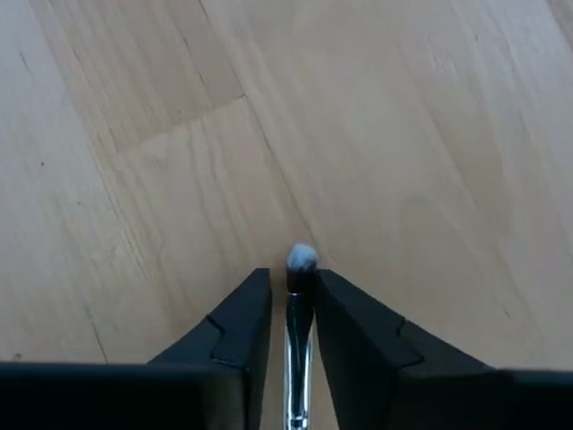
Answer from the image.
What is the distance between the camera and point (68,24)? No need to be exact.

Around 84 millimetres

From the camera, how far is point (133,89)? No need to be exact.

Around 85 millimetres

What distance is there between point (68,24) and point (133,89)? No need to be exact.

Around 21 millimetres

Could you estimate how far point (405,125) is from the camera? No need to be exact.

Around 91 millimetres

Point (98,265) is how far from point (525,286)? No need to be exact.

Around 97 millimetres

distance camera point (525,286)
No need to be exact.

Around 94 millimetres

